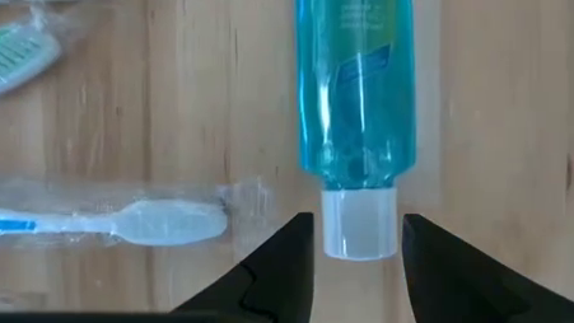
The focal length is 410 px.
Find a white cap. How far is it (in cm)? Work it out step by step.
Pixel: (359, 225)
Edges: (359, 190), (359, 260)
Apparent size = 260 - 190 = 70 px
True size ≈ 2.1 cm
Depth = focal length * true size / apparent size = 410 * 2.1 / 70 = 12.3 cm
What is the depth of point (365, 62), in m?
0.12
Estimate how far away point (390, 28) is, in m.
0.12
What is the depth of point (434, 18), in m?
0.14
